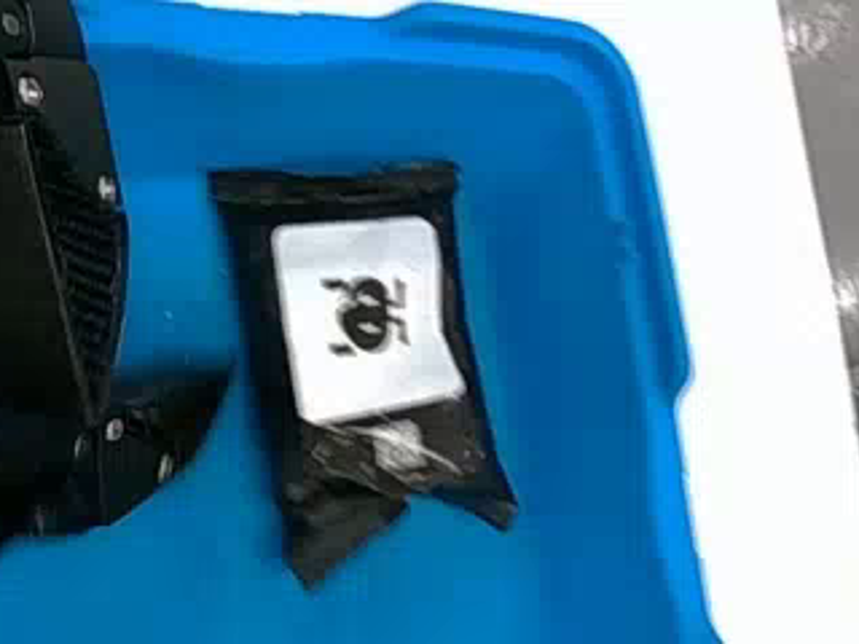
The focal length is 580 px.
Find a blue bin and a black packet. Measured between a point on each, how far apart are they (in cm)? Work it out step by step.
Blue bin: at (489, 89), depth ≈ 19.0 cm
Black packet: at (344, 240), depth ≈ 20.5 cm
Gap across the image ≈ 6.8 cm
Depth gap = 20.5 - 19.0 = 1.5 cm
Straight-line distance = √(gap across the image² + depth gap²) = √(6.8² + 1.5²) = 7.0 cm
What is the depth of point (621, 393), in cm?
19.0
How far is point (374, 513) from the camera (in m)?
0.194
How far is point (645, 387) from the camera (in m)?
0.184
